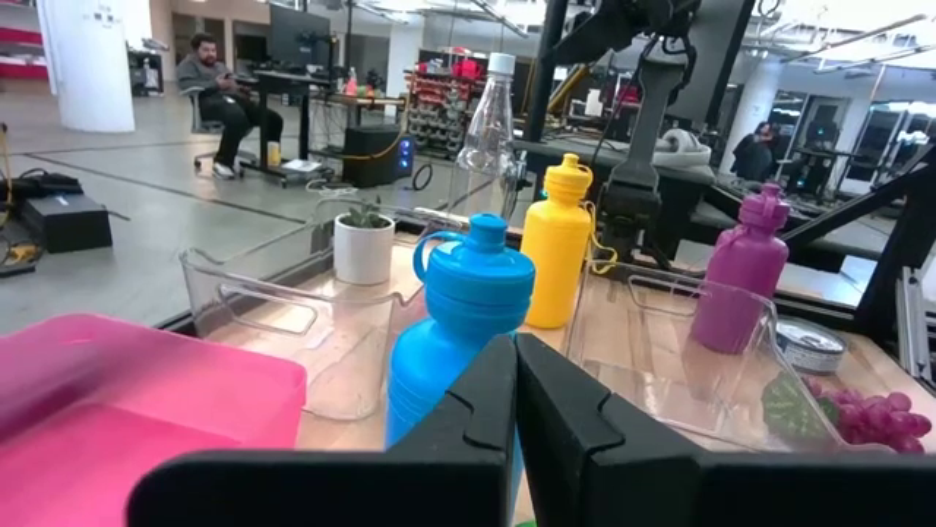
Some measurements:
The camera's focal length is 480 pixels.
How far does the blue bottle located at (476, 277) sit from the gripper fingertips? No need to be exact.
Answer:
around 8 centimeters
